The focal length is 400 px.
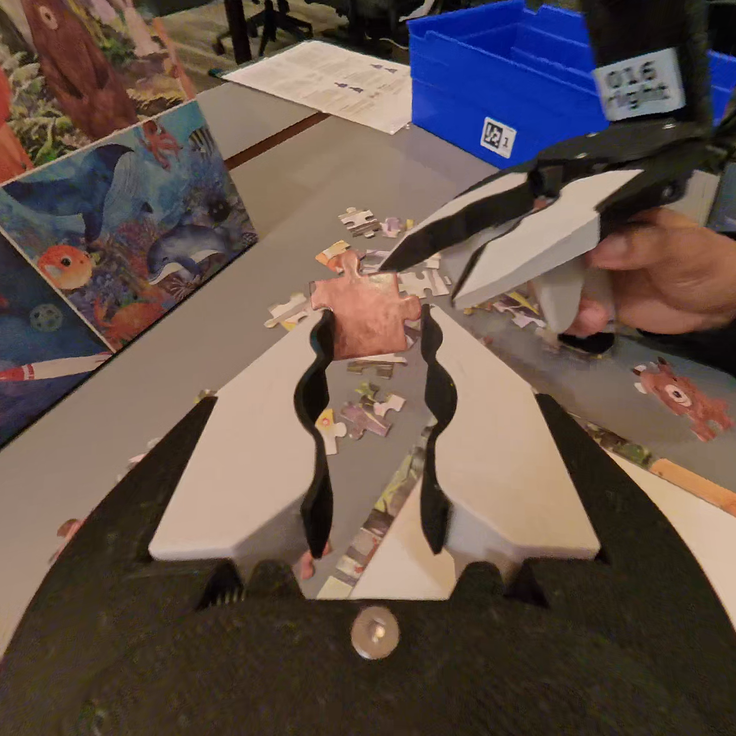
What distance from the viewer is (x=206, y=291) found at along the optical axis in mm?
322

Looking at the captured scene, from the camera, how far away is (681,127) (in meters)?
0.182

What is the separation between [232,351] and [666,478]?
0.289 m

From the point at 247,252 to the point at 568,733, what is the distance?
1.181 ft

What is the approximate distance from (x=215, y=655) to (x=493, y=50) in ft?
2.251

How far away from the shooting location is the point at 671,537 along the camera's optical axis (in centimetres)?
6.5

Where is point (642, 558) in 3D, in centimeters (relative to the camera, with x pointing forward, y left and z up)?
(6.2, -4.2, -2.9)

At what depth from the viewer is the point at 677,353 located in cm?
29.9

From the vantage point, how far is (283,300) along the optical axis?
0.318 metres

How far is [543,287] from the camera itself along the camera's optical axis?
168mm

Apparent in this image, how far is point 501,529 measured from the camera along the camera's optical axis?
6.6 centimetres

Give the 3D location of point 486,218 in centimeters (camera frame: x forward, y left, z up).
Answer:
(20.9, -6.2, 8.0)

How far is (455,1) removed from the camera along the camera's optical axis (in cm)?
305.6

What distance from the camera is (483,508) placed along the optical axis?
0.070 meters

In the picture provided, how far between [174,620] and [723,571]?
271 millimetres

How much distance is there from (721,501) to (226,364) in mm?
316

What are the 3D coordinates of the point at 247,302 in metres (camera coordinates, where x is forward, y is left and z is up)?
(0.316, 0.094, 0.052)

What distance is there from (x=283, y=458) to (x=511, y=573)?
0.045 m
